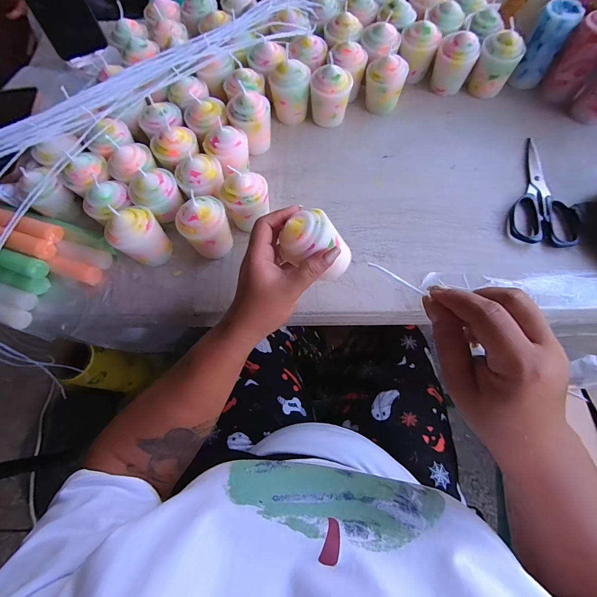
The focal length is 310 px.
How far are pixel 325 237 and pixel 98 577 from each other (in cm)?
27.2

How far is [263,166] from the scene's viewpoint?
1.483ft

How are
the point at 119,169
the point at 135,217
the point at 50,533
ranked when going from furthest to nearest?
the point at 119,169 > the point at 135,217 > the point at 50,533

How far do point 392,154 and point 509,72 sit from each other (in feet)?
0.687

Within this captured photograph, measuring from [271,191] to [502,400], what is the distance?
0.364 m

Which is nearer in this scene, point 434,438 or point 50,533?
point 50,533

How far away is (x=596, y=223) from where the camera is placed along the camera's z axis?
0.378 meters

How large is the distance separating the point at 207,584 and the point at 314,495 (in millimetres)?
85

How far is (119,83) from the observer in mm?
419

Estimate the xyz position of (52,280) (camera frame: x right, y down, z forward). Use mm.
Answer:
(-311, -23, 392)

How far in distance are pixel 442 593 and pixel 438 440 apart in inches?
10.96

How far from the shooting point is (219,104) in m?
0.425

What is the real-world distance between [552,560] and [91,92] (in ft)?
2.223

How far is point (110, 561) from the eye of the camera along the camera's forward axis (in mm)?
175

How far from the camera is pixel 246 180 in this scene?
359 mm

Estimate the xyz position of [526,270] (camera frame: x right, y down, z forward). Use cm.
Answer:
(27.9, -3.5, 37.9)

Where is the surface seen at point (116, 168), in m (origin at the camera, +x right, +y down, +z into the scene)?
(-0.230, -0.165, 0.393)

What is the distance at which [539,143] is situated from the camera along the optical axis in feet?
1.471

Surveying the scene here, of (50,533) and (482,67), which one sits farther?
(482,67)

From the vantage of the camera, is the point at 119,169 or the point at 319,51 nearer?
the point at 119,169

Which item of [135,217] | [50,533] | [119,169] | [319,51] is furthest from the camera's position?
[319,51]

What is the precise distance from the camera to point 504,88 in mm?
499

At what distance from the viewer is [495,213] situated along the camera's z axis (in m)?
0.407
